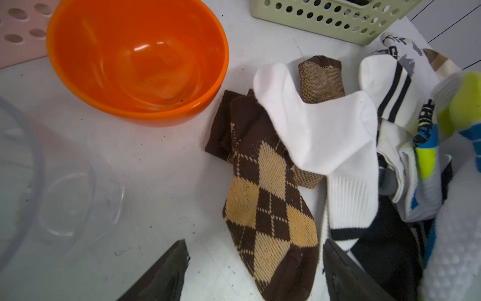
Distance, please: fingertips to the green basket at x=346, y=21. Roughly is fine.
0.28 m.
Horizontal and vertical move so the jaws point at the white sock at x=326, y=133? Roughly is fine.
Right by 0.07 m, up by 0.03 m.
Looking at the gripper, is the brown plaid sock at x=268, y=216 off to its left or its right?
Right.
